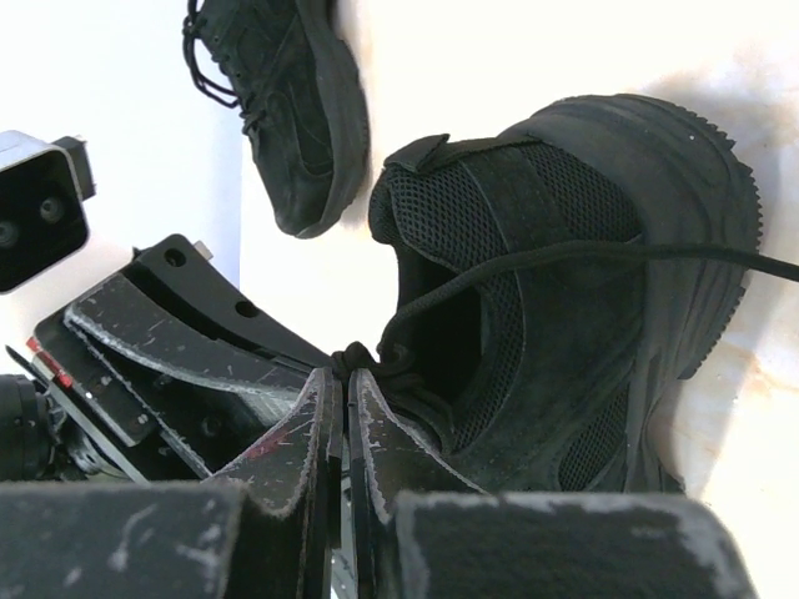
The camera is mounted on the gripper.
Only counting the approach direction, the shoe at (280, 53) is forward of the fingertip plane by 30.1 cm.
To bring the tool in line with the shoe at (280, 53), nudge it left.
